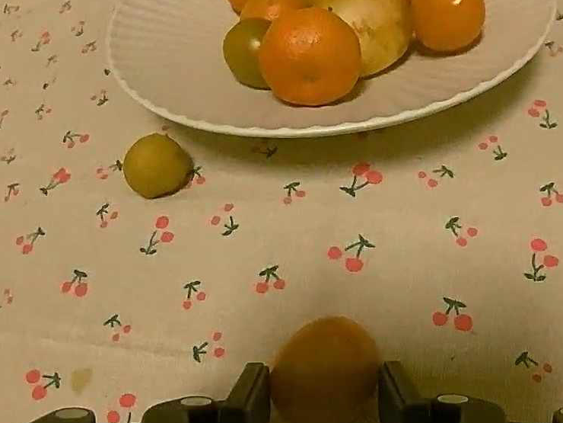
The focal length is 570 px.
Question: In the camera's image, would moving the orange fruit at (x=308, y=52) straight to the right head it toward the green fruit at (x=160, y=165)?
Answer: No

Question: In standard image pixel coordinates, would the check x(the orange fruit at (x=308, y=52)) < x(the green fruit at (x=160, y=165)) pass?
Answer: No

